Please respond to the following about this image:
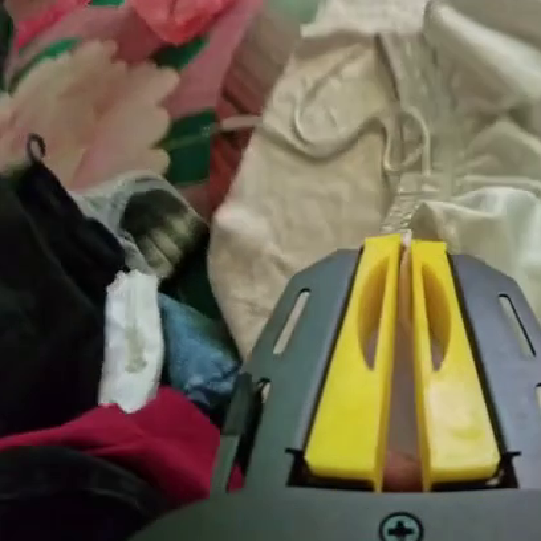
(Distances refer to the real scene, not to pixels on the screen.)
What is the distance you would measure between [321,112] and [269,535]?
359 millimetres

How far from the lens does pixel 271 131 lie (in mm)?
350

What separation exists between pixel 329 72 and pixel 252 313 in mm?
261

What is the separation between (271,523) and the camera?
0.052 metres

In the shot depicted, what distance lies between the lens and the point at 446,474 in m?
0.057

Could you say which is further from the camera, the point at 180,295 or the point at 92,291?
the point at 180,295

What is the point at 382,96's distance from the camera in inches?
13.35

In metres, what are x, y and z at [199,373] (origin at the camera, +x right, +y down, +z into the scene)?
(-0.056, 0.076, 0.285)

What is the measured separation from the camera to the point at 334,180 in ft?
1.047

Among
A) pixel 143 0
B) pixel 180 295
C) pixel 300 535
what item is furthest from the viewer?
pixel 143 0

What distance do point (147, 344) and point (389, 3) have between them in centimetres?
47.1

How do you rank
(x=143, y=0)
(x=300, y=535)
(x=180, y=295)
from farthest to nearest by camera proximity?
(x=143, y=0) > (x=180, y=295) > (x=300, y=535)

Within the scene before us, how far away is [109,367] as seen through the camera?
0.863 feet

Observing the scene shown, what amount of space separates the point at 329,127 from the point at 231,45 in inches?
13.06

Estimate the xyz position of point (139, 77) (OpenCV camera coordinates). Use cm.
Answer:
(-24.6, -31.7, 59.9)

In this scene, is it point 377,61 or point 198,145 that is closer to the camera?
point 377,61

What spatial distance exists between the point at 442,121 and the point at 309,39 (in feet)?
0.607

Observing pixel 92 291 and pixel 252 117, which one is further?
pixel 252 117

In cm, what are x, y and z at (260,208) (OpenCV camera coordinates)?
(-1.0, -5.2, 32.4)

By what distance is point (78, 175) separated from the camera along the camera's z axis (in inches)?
22.03

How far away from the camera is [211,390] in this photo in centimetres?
28.0

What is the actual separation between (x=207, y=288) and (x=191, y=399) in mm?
150

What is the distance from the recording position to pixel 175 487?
186 millimetres
